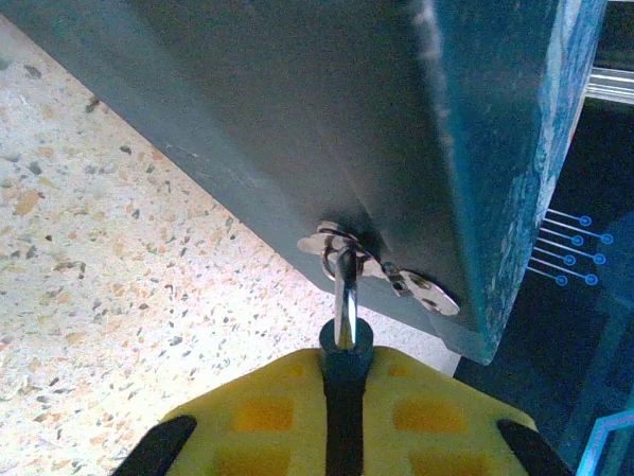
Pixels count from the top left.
Tell me how much farther the gripper must advance to line up with the hasp @ (408, 283).
6 millimetres

How far do I shift left or right to line up with the hasp @ (408, 283)?
14 millimetres right

From the wrist camera view, how far is the padlock @ (347, 339) from the fingertips?
(a) 41 millimetres (b) 89 millimetres (c) 194 millimetres (d) 19 millimetres
(d) 19 millimetres

